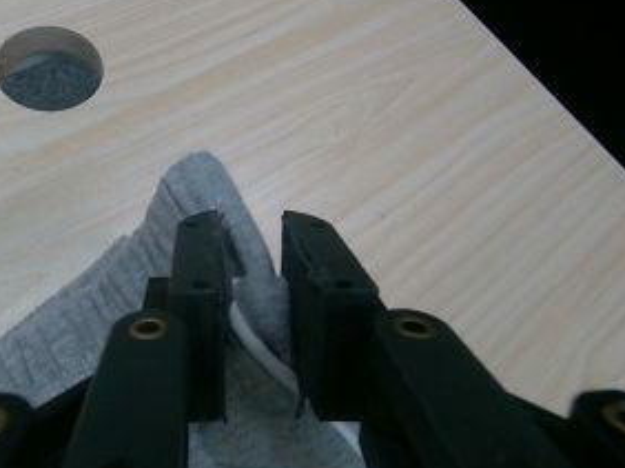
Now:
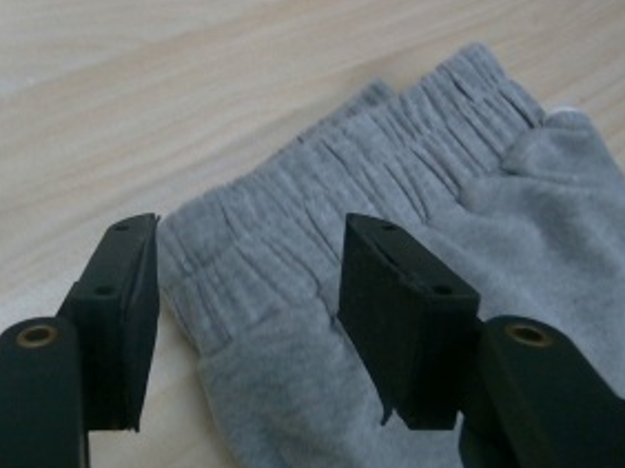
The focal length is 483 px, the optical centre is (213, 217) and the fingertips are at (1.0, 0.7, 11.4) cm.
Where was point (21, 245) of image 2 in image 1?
out of view
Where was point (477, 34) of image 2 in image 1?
[268, 154]
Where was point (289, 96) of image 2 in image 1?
[35, 260]
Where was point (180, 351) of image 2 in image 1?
out of view
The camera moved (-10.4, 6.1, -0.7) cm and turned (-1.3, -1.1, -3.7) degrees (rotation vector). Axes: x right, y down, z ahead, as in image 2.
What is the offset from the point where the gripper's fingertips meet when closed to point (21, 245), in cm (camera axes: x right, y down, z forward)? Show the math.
Same point in image 1: out of view, so can't triangulate
Depth by eye ~ 16.2 cm
Right of the camera = (x - centre x) * depth / focal length = (21 - 213) * 16.2 / 483 = -6.4 cm
Down from the camera = (y - centre y) * depth / focal length = (245 - 217) * 16.2 / 483 = 0.9 cm
Offset = (right, down, depth) - fingertips = (-6.4, 0.9, 16.2) - (1.0, 0.7, 11.4) = (-7.4, 0.2, 4.8) cm
Between the fingers? no
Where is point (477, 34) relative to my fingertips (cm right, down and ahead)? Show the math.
Same point in image 1: (268, 154)
Lens distortion: small
Corrected for the turn = (268, 154) rotated by (1.3, 1.1, 3.7) degrees = (282, 147)
Disparity in x = 282 - 477 = -195 px
Pixels from centre = 282 - 213 = 69 px
Depth = (focal length * move right - pixels from centre * move ahead) / disparity = (483 * (-10.4) - 69 * (-0.7)) / (-195) = (-5023.2 - (-48.3)) / (-195) = -4974.9 / (-195) = 25.5 cm
Right of the camera ~ 14.1 cm
Down from the camera ~ -9.8 cm
Offset = (right, down, depth) - fingertips = (14.1, -9.8, 25.5) - (1.0, 0.7, 11.4) = (13.1, -10.5, 14.1) cm
Between the fingers? no
